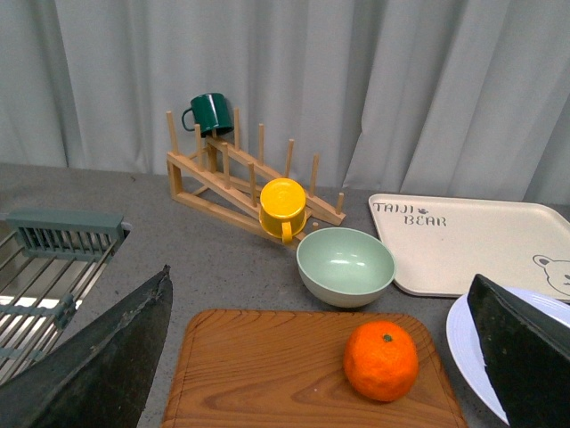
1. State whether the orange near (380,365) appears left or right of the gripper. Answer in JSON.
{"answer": "right"}
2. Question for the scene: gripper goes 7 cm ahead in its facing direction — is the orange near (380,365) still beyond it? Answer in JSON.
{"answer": true}
